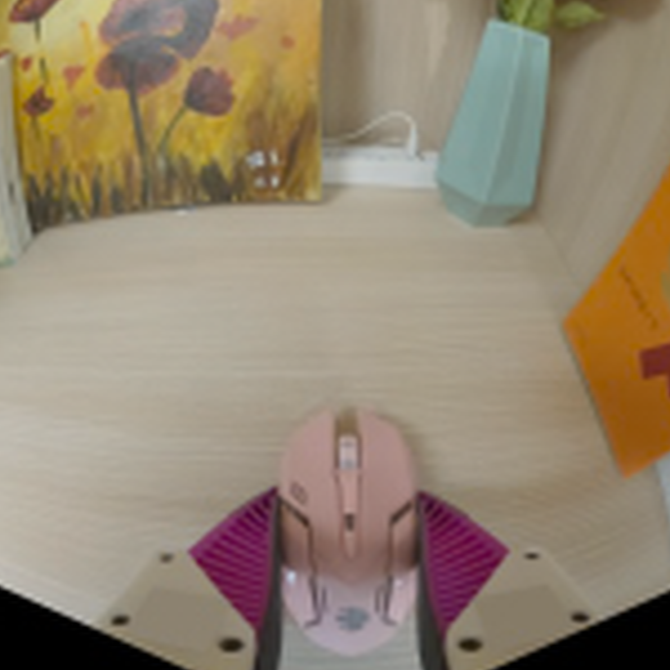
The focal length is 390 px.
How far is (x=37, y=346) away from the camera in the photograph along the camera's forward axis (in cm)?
24.7

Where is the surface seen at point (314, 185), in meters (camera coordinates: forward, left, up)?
(0.335, 0.018, 0.135)

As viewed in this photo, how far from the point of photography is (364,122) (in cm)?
38.2

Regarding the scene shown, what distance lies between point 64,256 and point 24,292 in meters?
0.056

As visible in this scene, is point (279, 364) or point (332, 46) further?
point (332, 46)

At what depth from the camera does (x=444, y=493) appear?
0.639ft

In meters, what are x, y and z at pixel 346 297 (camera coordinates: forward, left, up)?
(0.283, -0.008, 0.028)

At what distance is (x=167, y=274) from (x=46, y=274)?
14.4cm

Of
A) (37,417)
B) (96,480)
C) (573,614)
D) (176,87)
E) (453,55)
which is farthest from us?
(453,55)

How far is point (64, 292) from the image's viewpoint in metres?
0.283

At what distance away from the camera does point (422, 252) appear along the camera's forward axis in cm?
31.8

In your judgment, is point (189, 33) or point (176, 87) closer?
point (189, 33)

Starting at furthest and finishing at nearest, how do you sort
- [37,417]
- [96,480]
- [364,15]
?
1. [364,15]
2. [37,417]
3. [96,480]

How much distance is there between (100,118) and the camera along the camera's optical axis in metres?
0.272

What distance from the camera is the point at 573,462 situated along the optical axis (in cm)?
20.4

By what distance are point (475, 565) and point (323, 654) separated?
0.108 meters

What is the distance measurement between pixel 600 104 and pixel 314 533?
1.217 ft

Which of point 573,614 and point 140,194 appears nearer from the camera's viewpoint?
point 573,614

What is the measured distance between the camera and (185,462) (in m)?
0.201

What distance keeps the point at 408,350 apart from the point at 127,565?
218mm

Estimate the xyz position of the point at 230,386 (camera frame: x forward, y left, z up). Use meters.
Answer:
(0.233, 0.065, -0.031)

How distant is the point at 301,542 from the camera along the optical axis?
0.425 ft
